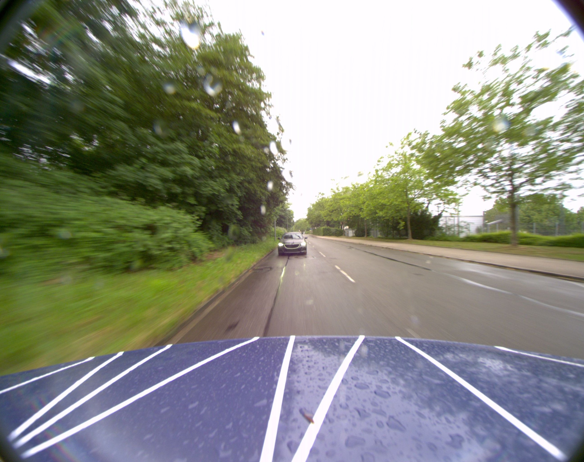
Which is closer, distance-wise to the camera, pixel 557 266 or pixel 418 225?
pixel 557 266

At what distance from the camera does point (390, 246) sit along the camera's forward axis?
19.6 m

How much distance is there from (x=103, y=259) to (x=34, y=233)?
1.27 meters

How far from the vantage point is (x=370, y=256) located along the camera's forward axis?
12.9m

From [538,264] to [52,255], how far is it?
16479 millimetres

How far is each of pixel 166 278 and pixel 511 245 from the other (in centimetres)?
1818

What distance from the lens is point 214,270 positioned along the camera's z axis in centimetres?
715

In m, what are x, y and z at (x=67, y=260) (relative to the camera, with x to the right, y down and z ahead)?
(-4.77, 0.58, 4.33)

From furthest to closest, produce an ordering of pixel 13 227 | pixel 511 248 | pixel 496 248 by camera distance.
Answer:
pixel 496 248, pixel 511 248, pixel 13 227

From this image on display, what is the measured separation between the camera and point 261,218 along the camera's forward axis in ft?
67.6

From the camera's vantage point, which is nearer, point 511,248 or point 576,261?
point 576,261

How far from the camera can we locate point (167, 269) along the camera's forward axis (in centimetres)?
601

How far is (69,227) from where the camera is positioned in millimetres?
4455

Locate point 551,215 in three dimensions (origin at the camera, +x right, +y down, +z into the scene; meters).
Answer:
(43.87, -2.92, 34.86)

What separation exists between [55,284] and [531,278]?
13604 mm

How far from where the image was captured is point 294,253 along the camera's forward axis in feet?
40.9

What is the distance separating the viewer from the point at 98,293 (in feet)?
14.1

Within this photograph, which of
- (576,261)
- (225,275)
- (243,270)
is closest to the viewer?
(225,275)

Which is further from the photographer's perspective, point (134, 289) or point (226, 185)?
point (226, 185)

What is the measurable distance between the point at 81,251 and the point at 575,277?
14094mm

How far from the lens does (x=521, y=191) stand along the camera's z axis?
13779 millimetres

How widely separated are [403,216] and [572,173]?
11.5 m

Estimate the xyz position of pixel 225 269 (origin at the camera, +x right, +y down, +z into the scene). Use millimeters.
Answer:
(-2413, 1292, 7341)
